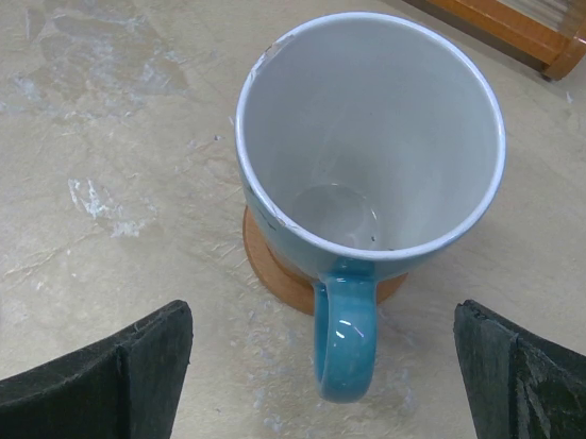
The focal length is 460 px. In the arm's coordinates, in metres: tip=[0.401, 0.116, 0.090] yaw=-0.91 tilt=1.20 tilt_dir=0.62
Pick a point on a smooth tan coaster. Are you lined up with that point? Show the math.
Smooth tan coaster: pixel (291, 289)
Going straight down, the gripper lands at: (322, 309)
Error right in the image ≈ -0.009 m
Error up in the image ≈ 0.025 m
Image right, in the arm's axes = (cos(yaw), sin(yaw)) = (cos(-0.91), sin(-0.91)) = (0.614, -0.790)
Image up, in the arm's axes = (-sin(yaw), cos(yaw)) = (0.790, 0.614)
Move = error right · image right + error up · image up = -0.009 · (0.614, -0.790) + 0.025 · (0.790, 0.614) = (0.014, 0.022) m
New position = tip + move = (0.401, 0.116) + (0.014, 0.022) = (0.415, 0.138) m
Distance to move = √(0.014² + 0.022²) = 0.026 m
Lined up (within 0.02 m)? 0.026 ≥ 0.02, so no
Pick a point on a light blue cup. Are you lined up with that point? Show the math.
Light blue cup: pixel (370, 122)
Going straight down, the gripper lands at: (322, 309)
Error right in the image ≈ 0.019 m
Error up in the image ≈ 0.079 m
Image right, in the arm's axes = (cos(yaw), sin(yaw)) = (cos(-0.91), sin(-0.91)) = (0.614, -0.790)
Image up, in the arm's axes = (-sin(yaw), cos(yaw)) = (0.790, 0.614)
Move = error right · image right + error up · image up = 0.019 · (0.614, -0.790) + 0.079 · (0.790, 0.614) = (0.074, 0.033) m
New position = tip + move = (0.401, 0.116) + (0.074, 0.033) = (0.475, 0.149) m
Distance to move = √(0.074² + 0.033²) = 0.081 m
Lined up (within 0.02 m)? 0.081 ≥ 0.02, so no
